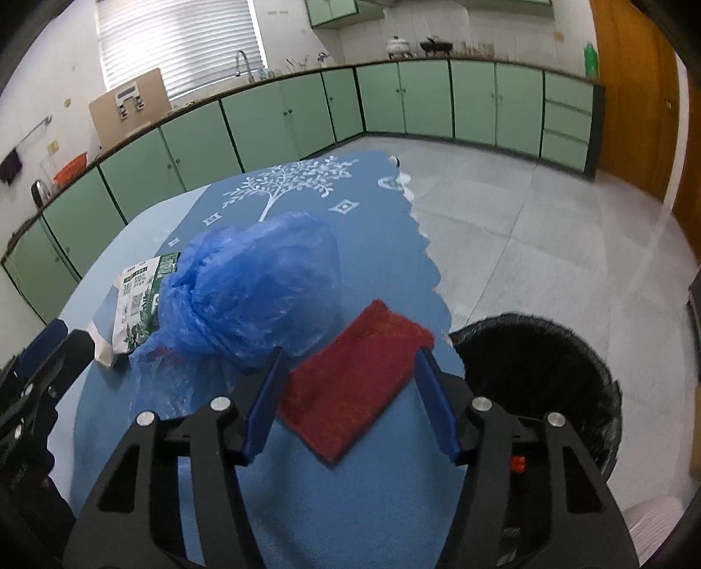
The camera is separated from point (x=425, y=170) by 150.7 cm.
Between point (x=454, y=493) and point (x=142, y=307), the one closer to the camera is point (x=454, y=493).
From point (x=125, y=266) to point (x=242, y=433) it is 39.2 cm.
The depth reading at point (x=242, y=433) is 6.4 cm.
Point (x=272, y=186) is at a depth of 35.4 cm.
